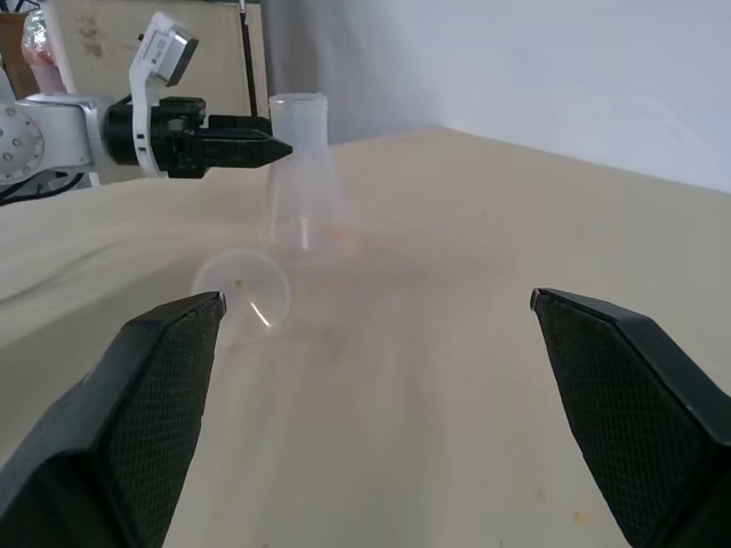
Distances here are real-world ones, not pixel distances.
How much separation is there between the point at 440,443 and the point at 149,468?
17.3cm

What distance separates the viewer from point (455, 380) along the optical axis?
25.0 centimetres

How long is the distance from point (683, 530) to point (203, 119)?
1.111 ft

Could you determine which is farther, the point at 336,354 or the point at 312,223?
the point at 312,223

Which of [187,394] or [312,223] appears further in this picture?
[312,223]

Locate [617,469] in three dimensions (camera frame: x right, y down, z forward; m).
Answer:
(0.041, 0.031, 0.071)

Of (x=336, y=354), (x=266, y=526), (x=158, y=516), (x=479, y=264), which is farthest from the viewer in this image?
(x=479, y=264)

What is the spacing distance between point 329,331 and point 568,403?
21.3cm

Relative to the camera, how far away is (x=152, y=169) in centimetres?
31.5

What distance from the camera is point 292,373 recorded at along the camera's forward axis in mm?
259

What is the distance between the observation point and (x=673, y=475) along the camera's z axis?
0.06m

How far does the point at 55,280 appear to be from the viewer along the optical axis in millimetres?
355

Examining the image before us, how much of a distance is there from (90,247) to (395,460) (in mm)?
351

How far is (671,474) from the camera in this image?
0.200 ft

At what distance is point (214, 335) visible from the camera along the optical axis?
9.6 cm

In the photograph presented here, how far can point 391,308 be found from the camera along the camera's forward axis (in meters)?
0.31

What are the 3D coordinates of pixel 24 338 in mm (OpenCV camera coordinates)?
(-218, 42, 289)

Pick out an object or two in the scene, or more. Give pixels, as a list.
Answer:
- bottle (241,291)
